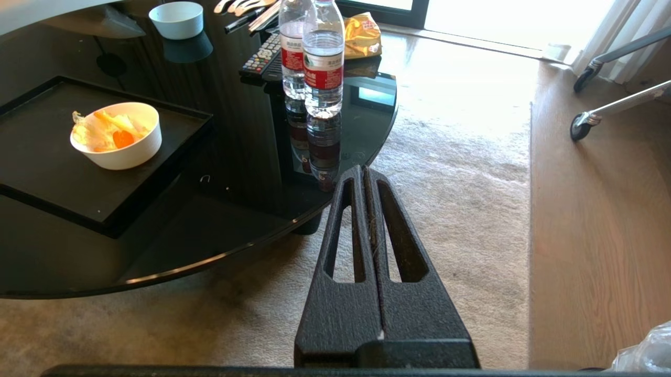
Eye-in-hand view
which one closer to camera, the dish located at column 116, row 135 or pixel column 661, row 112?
dish located at column 116, row 135
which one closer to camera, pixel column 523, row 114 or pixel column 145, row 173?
pixel column 145, row 173
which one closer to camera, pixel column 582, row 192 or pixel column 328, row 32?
pixel column 328, row 32
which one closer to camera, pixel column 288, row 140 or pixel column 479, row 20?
pixel column 288, row 140
